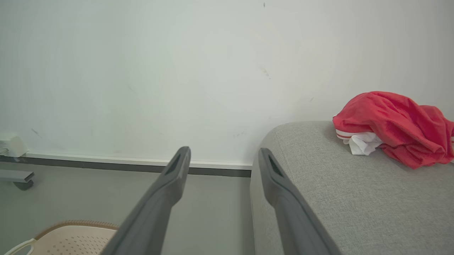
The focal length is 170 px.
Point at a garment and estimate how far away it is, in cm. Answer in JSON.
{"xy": [393, 128], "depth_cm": 24.1}
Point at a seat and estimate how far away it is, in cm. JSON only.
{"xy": [354, 198], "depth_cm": 22.6}
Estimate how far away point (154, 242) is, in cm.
6.2
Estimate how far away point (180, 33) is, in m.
0.467
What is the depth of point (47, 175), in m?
0.715
